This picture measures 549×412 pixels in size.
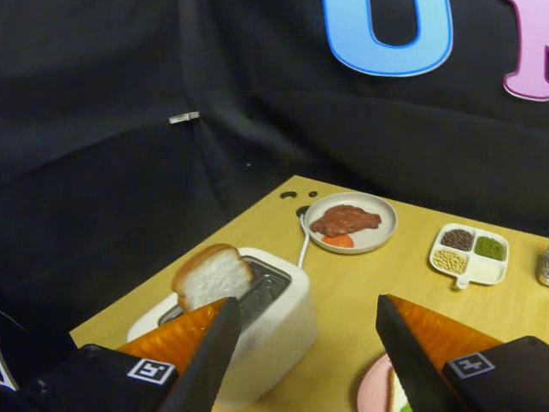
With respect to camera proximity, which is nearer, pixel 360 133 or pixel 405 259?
pixel 405 259

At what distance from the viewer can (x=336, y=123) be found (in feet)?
2.31

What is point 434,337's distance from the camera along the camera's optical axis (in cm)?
8.9

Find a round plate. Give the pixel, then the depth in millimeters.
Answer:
(380, 235), 567 millimeters

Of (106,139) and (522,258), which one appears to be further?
(106,139)

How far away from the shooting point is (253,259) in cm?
33.2

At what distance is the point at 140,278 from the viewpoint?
34.75 inches

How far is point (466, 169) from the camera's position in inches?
21.73

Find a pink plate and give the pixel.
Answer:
(373, 395)

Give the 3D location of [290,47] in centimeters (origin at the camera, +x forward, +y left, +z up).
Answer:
(63.9, -3.0, 48.5)

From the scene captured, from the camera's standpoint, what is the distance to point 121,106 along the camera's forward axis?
69.0 centimetres

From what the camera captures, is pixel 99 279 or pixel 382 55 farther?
pixel 99 279

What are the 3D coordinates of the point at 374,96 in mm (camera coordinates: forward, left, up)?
(596, -235, 303)

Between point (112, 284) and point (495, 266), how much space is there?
106.5 centimetres

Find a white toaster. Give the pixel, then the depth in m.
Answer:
(277, 338), 0.263 m

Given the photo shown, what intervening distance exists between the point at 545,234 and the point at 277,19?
99.2 centimetres

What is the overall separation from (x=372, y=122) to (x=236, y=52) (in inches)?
19.57

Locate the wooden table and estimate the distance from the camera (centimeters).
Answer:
(354, 282), 47.5 centimeters

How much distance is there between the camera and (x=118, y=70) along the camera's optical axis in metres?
0.63

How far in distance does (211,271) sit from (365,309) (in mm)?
287

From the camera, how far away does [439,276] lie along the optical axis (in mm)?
443
